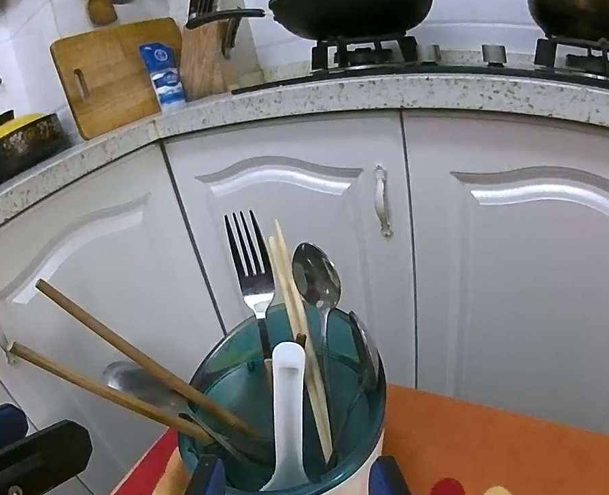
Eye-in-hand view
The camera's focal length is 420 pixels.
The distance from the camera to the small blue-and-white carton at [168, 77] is 1.00 m.
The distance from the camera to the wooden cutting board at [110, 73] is 0.92 m.
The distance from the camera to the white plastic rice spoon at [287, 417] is 0.18 m.
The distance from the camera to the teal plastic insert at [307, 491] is 0.17 m.
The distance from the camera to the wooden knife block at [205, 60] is 1.01 m.
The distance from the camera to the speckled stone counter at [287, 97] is 0.57 m.
